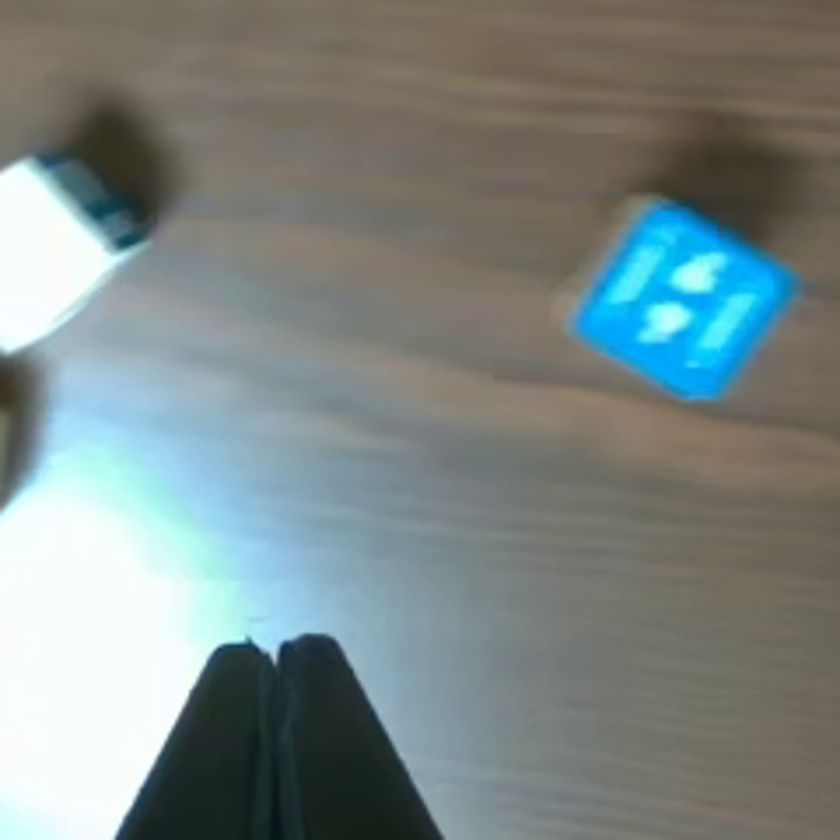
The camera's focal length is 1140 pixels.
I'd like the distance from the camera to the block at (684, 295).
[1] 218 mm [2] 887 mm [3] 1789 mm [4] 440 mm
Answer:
1
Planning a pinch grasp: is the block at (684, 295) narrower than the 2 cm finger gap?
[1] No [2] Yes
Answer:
1
